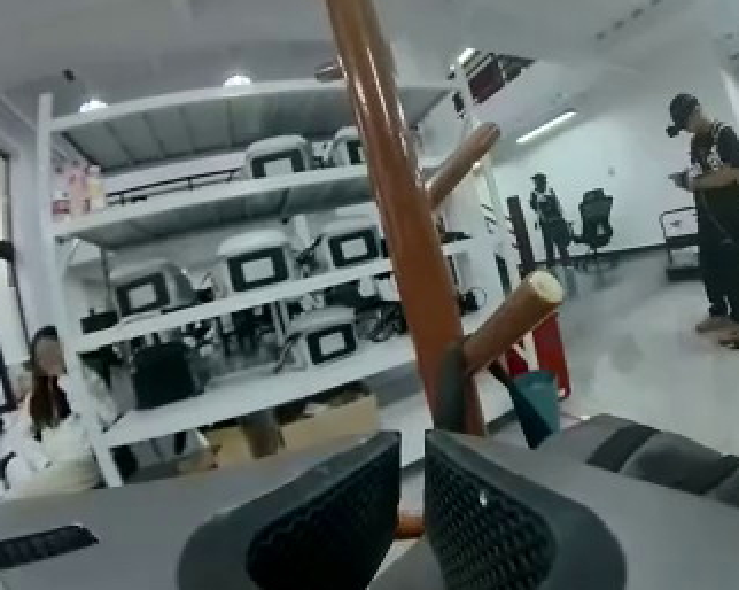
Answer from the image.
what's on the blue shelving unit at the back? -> the shelves are white, with bulky grey-white devices on them
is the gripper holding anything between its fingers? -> no, nothing's between them
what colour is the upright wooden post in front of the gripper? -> it's a glossy reddish brown.
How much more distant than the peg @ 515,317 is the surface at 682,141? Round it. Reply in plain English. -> 277cm behind.
